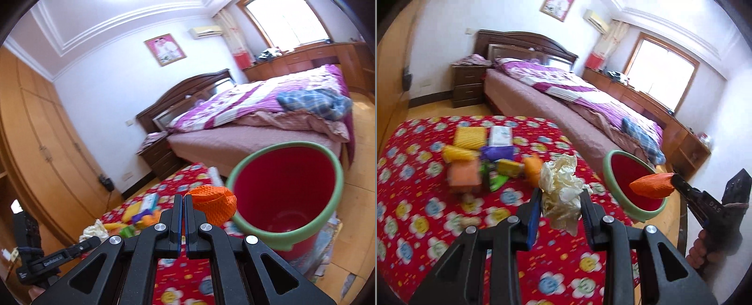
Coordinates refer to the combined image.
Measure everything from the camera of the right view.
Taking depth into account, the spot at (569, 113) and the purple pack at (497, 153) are 29.3in apart.
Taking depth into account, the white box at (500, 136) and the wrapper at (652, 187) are 13.2in apart.
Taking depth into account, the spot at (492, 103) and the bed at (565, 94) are 33.4in apart.
